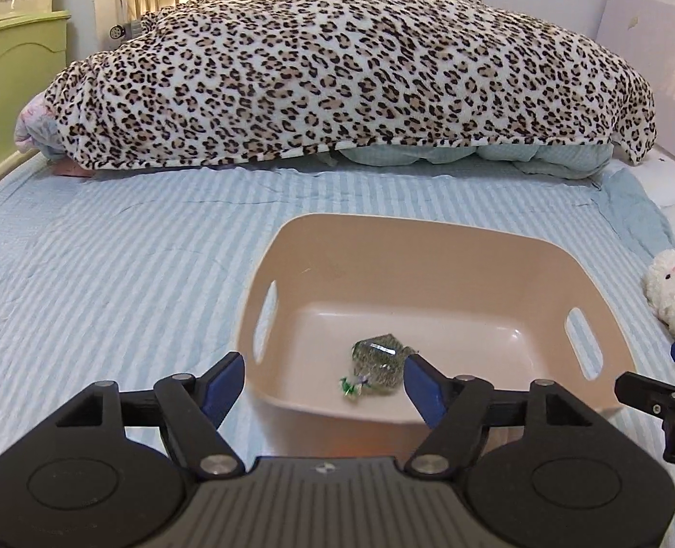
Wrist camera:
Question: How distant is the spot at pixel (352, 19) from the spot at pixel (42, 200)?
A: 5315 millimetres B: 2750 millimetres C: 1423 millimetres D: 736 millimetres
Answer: D

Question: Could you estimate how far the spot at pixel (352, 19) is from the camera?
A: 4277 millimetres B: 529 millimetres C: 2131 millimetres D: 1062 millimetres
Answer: B

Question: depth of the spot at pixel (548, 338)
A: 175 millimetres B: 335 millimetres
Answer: B

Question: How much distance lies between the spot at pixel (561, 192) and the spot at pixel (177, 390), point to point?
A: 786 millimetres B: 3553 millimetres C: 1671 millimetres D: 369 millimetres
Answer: A

